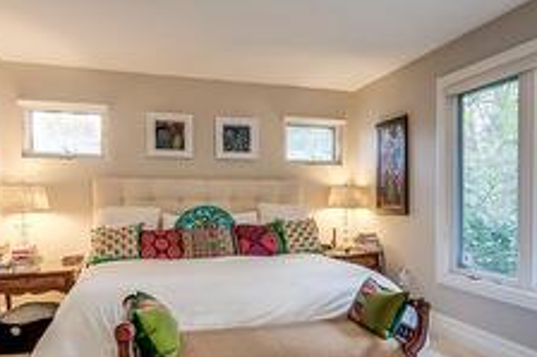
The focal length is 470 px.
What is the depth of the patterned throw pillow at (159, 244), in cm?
391.4
